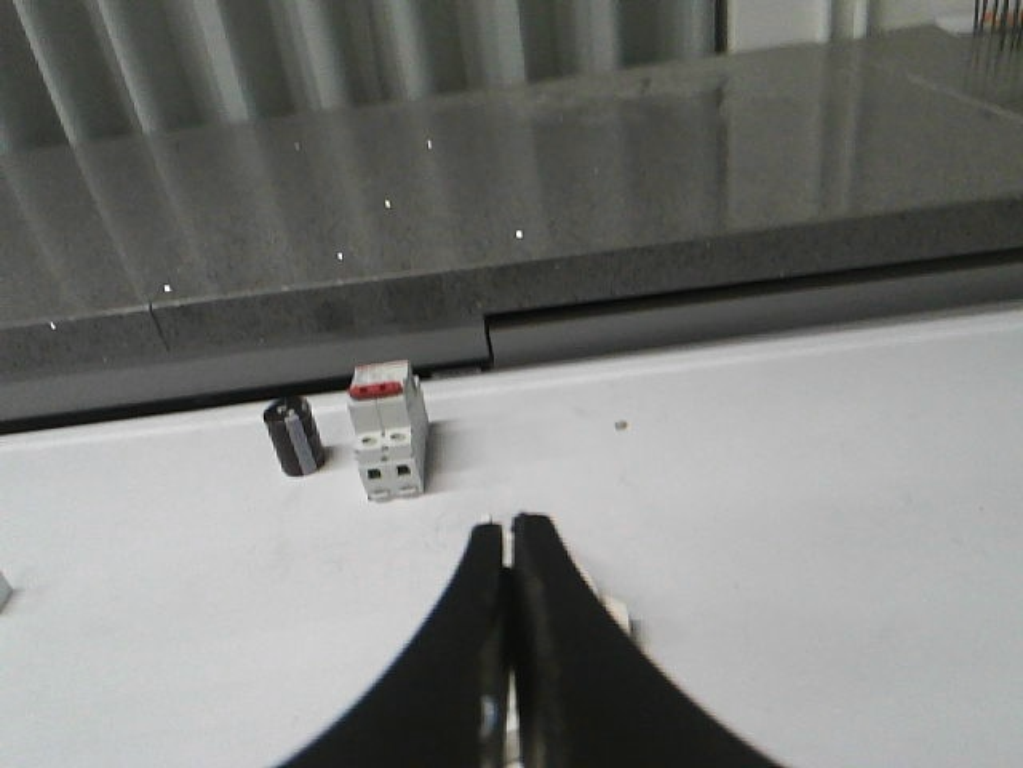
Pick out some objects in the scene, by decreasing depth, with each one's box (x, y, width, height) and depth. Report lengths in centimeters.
1. gray object: [488, 259, 535, 107]; 58.6 cm
2. black cylinder: [264, 397, 62, 80]; 49.7 cm
3. gray object: [348, 360, 80, 141]; 47.4 cm

